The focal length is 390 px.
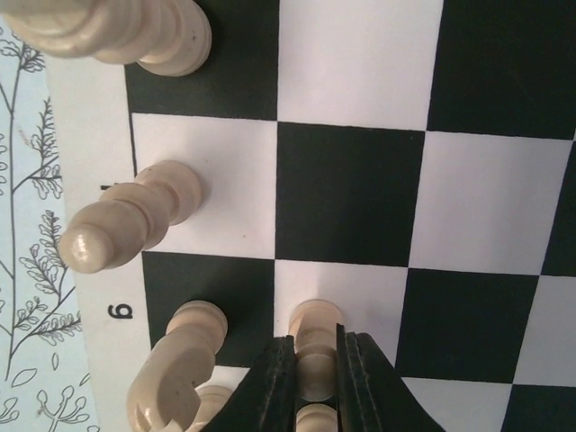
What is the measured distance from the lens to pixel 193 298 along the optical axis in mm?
114

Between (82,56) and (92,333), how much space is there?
0.09 meters

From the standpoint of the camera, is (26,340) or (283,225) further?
(26,340)

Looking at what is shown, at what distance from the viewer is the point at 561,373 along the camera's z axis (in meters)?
0.11

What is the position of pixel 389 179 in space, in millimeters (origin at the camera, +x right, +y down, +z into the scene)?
(26, -9, 98)

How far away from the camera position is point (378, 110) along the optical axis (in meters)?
0.09

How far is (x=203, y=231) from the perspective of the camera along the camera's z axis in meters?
0.11

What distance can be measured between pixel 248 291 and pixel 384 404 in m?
0.06

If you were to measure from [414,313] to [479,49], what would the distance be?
0.233 ft

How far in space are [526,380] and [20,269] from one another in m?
0.16

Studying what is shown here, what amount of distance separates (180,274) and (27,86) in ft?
0.20

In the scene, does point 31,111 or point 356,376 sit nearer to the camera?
point 356,376

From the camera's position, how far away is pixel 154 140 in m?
0.10

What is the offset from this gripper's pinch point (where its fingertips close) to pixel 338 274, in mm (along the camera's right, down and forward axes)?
(6, -19, 13)

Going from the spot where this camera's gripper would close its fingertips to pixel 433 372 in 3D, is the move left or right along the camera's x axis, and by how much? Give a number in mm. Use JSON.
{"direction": "right", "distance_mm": 36}

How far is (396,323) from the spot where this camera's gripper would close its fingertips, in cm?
2.8

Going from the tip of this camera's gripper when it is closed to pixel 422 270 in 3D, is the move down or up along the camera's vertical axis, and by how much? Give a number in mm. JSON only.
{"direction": "up", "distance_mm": 20}

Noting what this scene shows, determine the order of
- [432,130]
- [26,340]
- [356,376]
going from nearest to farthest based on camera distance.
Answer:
[356,376] < [432,130] < [26,340]

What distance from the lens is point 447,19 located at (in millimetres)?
86

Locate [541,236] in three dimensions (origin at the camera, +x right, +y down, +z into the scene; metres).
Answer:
(0.068, 0.005, 0.099)

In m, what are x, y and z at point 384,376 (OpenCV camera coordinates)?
(0.017, 0.029, 0.068)

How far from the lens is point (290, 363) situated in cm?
8.1

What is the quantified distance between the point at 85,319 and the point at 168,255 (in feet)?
0.11

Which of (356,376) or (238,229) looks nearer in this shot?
(356,376)

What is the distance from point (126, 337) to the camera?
119mm

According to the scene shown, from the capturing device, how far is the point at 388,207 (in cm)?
10.1

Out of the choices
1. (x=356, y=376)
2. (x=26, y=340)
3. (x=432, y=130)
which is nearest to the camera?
(x=356, y=376)
